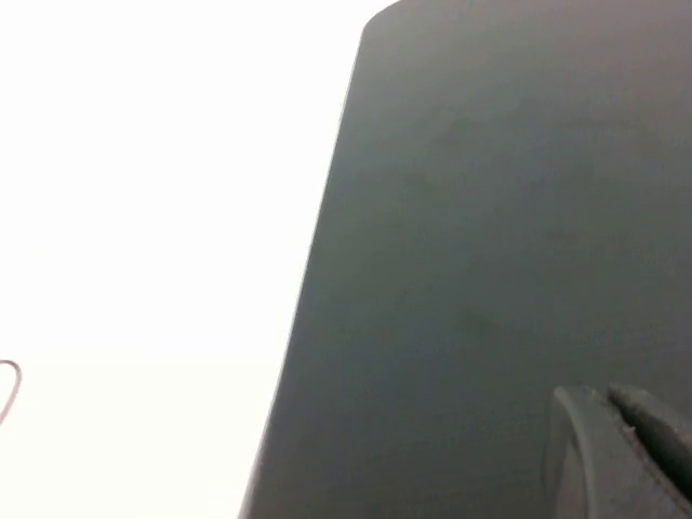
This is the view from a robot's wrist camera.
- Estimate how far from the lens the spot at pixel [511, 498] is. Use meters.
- Approximately 0.21 meters.
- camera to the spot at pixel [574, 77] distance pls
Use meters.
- I'd estimate 0.37 meters.
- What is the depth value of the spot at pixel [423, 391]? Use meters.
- Roughly 0.25 meters.
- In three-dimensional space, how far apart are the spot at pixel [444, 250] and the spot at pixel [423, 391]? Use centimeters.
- Straight line: 8 centimeters.
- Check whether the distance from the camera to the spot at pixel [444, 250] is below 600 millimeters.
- Yes
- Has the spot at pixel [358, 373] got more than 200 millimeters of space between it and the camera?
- Yes
